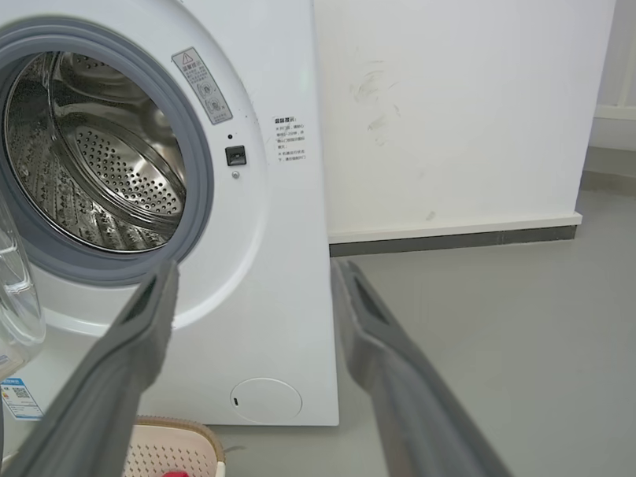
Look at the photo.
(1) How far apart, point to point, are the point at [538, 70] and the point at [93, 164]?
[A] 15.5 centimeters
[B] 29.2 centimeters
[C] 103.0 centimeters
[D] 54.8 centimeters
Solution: C
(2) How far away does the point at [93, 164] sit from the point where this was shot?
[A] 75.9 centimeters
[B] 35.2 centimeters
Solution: A
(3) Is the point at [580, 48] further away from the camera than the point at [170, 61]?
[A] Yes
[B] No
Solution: A
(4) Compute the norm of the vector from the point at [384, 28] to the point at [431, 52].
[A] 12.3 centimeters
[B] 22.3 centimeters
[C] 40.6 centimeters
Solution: A
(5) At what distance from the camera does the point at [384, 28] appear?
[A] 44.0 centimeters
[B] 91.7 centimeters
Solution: B
